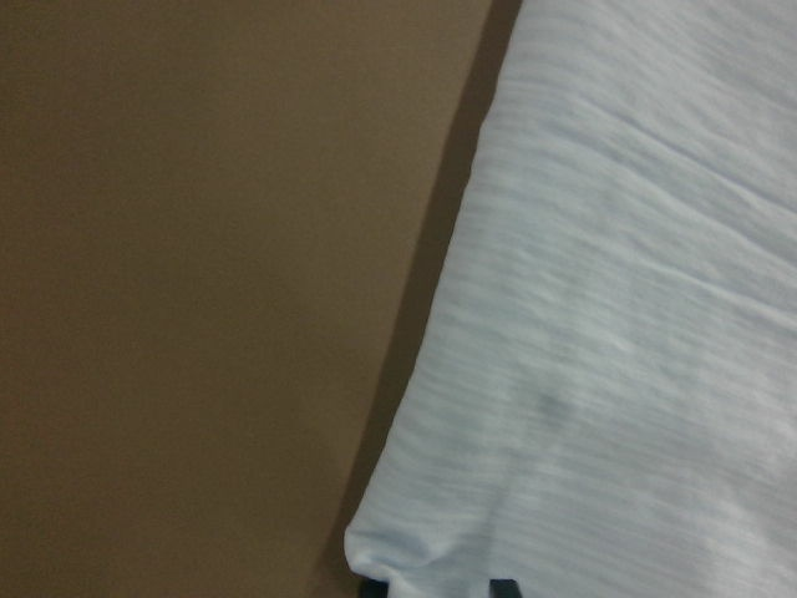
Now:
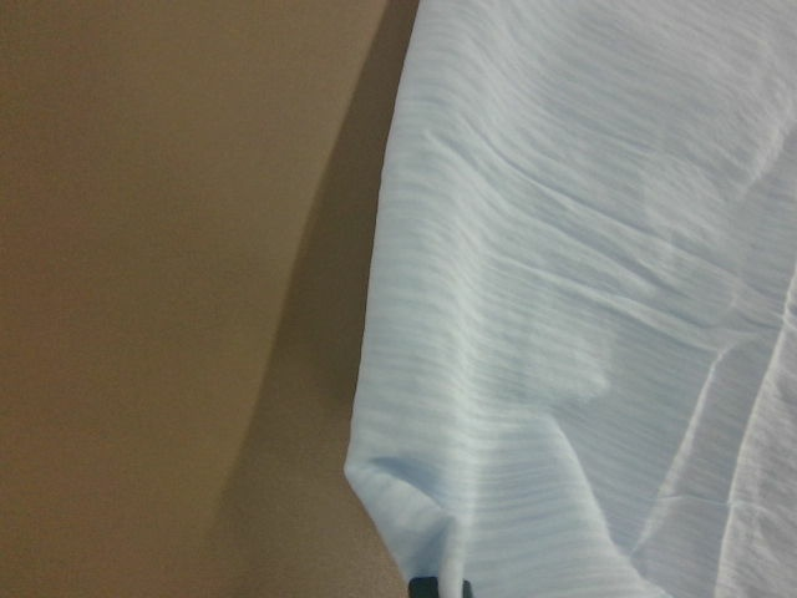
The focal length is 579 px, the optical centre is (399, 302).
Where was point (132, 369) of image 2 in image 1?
[203, 426]
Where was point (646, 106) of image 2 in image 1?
out of view
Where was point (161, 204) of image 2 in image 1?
[234, 219]
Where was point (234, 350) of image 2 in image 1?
[326, 400]
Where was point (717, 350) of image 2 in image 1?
out of view
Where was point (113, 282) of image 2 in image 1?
[178, 318]
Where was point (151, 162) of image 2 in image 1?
[220, 167]
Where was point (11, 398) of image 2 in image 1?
[59, 464]
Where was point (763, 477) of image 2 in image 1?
out of view
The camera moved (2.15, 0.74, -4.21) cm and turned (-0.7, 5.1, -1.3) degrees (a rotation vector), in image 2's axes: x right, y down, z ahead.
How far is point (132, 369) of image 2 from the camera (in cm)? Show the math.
In image 1: (203, 426)
Lens distortion: small
Corrected for the turn = (203, 426) rotated by (0.7, -5.1, 1.3) degrees = (141, 418)
Parallax in y = 418 - 369 = 49 px
Pixels from centre = 418 - 302 = 116 px
Depth = (focal length * move down - pixels from centre * move ahead) / parallax = (579 * 0.74 - 116 * (-4.21)) / 49 = (428.46 - (-488.36)) / 49 = 916.82 / 49 = 18.7 cm
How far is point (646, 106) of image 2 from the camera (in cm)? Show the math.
In image 1: out of view, so can't triangulate
Depth by eye ≈ 22.2 cm
